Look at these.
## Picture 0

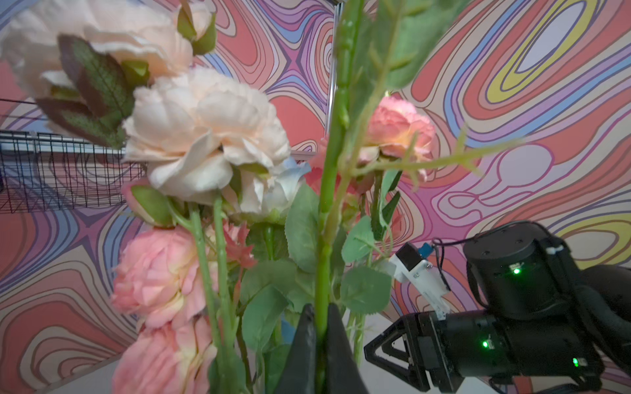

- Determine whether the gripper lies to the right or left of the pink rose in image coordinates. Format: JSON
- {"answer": "right"}
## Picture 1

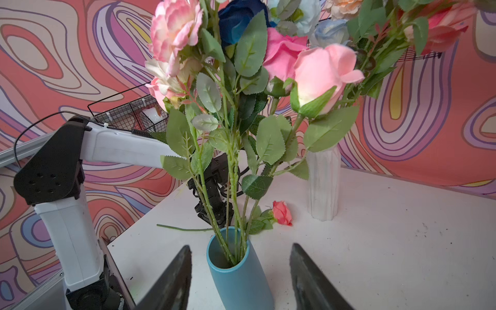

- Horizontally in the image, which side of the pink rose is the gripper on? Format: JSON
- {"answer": "left"}
